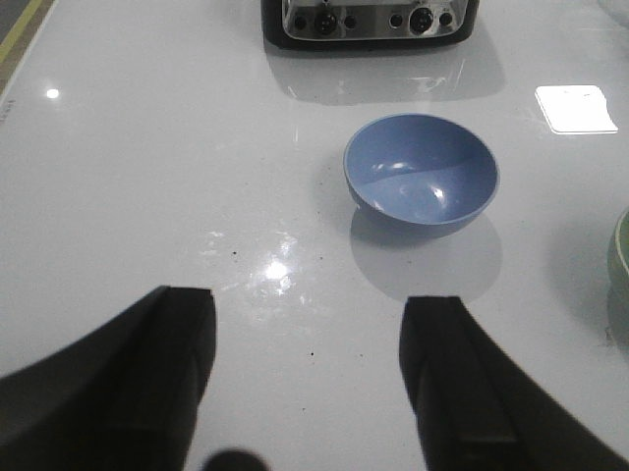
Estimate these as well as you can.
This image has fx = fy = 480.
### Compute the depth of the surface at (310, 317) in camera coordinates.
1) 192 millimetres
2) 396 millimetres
2

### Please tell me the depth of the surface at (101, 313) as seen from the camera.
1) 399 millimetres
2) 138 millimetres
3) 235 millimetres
1

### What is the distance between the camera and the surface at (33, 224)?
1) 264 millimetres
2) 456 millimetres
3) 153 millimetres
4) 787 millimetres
2

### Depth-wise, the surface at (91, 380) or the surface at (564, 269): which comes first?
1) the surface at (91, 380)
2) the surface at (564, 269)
1

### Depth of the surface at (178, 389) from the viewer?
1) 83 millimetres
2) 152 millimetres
1

